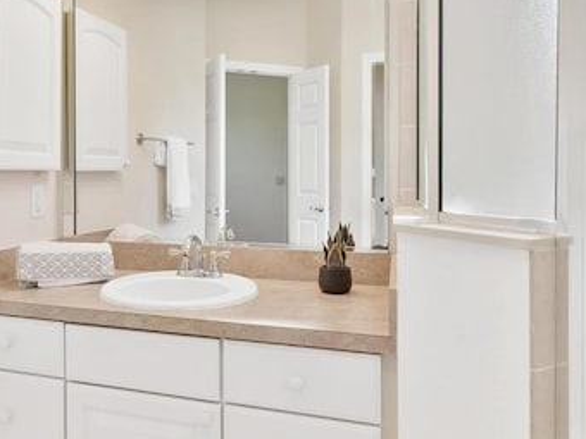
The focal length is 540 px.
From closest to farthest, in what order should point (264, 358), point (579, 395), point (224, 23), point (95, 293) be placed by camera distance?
point (579, 395) → point (264, 358) → point (95, 293) → point (224, 23)

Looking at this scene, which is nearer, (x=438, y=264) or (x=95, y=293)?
(x=438, y=264)

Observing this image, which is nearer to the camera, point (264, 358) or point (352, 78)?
point (264, 358)

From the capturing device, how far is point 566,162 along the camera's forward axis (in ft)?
3.11

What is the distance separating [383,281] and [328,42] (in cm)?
82

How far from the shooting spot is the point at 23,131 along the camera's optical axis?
67.2 inches

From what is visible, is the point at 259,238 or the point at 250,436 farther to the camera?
the point at 259,238

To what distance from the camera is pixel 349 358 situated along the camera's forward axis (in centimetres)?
133

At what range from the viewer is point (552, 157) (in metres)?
0.98

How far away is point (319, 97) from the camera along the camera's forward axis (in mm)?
1861

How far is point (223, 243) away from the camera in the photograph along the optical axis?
6.51 feet

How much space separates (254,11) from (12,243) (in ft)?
3.91

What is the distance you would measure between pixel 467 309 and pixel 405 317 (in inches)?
7.6

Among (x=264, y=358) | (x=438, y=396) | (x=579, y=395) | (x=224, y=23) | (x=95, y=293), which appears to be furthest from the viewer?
(x=224, y=23)

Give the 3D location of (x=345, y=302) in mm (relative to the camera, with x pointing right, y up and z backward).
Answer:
(140, -232, -1637)

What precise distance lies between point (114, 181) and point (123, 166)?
0.07 m

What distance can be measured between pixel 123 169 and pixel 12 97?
0.50m

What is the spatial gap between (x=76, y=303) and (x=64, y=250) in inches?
11.2

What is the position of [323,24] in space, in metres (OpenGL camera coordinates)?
(0.10, 0.67, -1.84)

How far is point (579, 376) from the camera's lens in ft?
3.20

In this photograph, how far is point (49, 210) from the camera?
1.97 metres

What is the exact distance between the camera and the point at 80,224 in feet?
6.75

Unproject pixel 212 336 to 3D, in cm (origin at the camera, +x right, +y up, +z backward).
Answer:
(-21, -29, -139)
